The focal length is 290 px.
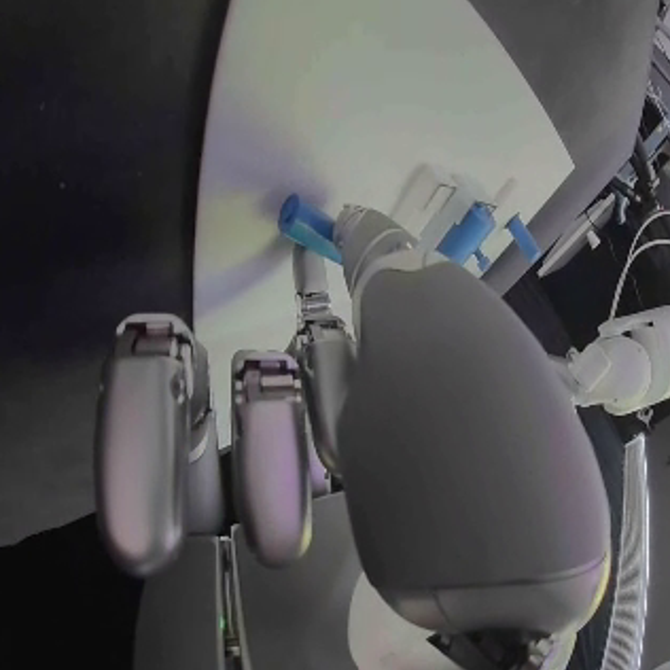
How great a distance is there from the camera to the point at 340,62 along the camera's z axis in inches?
3.07

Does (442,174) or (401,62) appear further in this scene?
(442,174)

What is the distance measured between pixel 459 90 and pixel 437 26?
3.4 centimetres

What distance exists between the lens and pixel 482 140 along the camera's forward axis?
14.1 centimetres

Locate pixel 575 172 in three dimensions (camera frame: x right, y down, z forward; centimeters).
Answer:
(31.7, -17.6, 26.8)

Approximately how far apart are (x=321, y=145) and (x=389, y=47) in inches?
1.54

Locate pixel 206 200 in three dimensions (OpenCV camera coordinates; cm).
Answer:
(-4.8, -3.9, 9.5)

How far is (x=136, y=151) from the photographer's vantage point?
7.1cm

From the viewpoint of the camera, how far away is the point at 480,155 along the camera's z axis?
15.2 cm

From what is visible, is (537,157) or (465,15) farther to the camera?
(537,157)

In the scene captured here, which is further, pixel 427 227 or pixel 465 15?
pixel 427 227

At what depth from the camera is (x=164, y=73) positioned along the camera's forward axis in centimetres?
5.9

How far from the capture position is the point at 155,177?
0.081 m

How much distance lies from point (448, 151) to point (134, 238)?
155 millimetres

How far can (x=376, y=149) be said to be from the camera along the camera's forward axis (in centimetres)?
11.6

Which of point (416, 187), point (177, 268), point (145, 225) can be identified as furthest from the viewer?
point (416, 187)

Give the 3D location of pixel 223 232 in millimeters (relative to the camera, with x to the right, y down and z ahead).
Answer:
(-46, -33, 111)

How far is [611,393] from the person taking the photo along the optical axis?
0.253m

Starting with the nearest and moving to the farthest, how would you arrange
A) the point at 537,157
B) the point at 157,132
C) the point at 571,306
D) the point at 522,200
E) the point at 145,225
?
the point at 157,132
the point at 145,225
the point at 537,157
the point at 522,200
the point at 571,306

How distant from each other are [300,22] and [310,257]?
0.262 feet

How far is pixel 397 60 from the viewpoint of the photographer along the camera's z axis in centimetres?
8.4

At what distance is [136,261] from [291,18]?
9.0 cm
